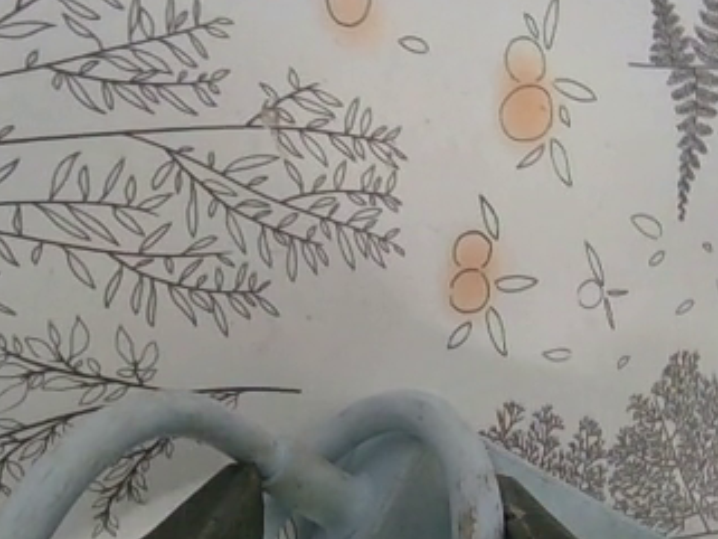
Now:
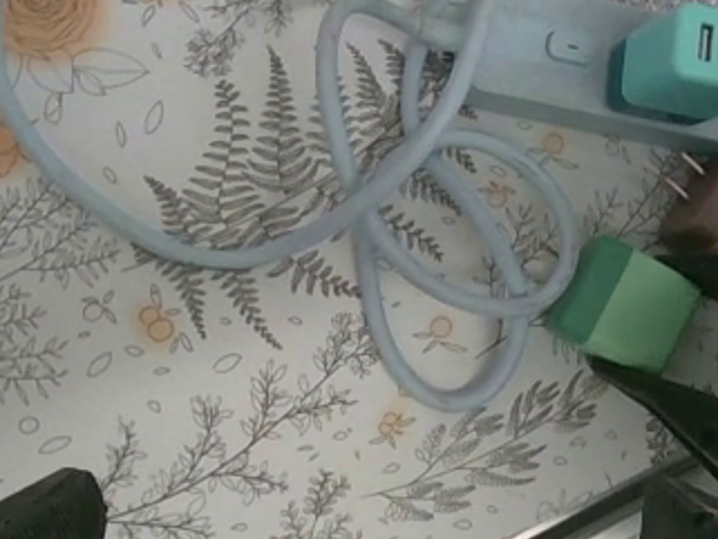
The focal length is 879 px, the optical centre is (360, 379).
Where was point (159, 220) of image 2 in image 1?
out of view
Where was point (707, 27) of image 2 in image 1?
out of view
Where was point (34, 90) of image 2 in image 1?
out of view
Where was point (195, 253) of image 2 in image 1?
out of view
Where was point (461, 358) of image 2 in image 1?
out of view
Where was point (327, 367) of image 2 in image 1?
out of view
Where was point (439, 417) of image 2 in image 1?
out of view
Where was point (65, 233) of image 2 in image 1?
out of view
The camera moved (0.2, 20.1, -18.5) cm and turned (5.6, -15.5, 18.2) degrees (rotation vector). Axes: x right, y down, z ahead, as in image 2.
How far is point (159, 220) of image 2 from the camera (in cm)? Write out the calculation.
In image 1: out of view, so can't triangulate
Estimated depth ≈ 31.8 cm
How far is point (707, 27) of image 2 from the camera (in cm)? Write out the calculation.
In image 1: out of view, so can't triangulate
Estimated depth ≈ 28.9 cm
